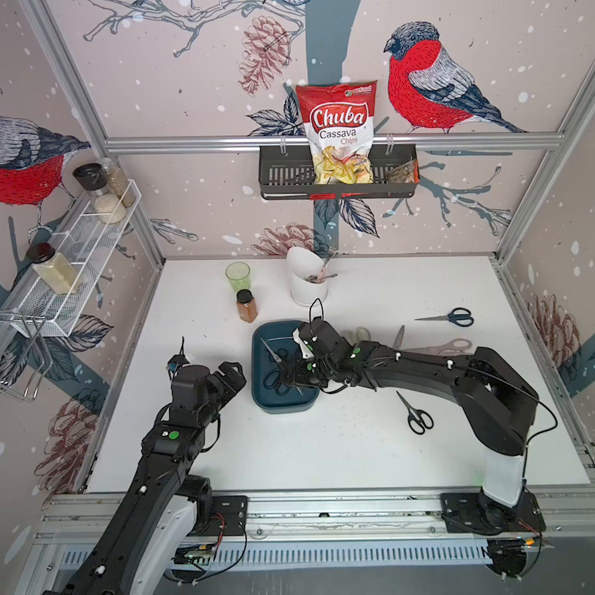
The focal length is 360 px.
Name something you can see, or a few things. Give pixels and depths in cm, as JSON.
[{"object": "teal storage box", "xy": [270, 340], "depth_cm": 100.6}, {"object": "black scissors", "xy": [284, 381], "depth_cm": 84.5}, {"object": "black scissors with steel blades", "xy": [399, 338], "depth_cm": 102.4}, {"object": "small black scissors", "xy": [283, 379], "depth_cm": 84.6}, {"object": "green glass cup", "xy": [239, 274], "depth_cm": 110.7}, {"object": "orange spice jar black lid", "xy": [248, 310], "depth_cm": 102.8}]
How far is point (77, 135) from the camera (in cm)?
86.9
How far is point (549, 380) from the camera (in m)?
0.966
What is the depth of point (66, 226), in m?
0.800
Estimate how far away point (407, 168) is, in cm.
89.3
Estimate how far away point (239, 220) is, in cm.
117.7
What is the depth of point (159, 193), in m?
1.094
